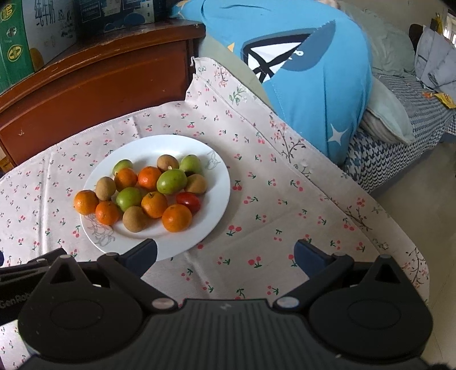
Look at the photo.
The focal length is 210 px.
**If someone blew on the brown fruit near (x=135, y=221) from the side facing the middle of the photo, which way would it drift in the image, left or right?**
left

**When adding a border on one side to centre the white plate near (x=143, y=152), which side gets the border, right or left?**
left

